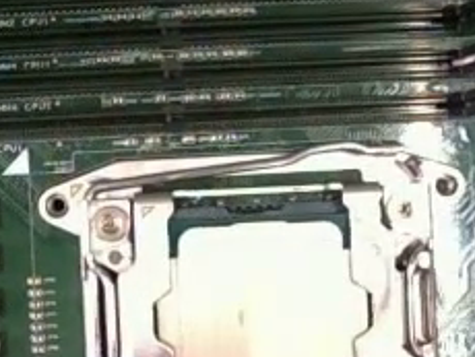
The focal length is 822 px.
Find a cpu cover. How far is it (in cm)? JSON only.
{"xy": [128, 312], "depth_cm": 19.2}
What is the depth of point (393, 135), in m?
0.20
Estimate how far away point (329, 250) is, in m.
0.19
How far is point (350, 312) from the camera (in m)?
0.19
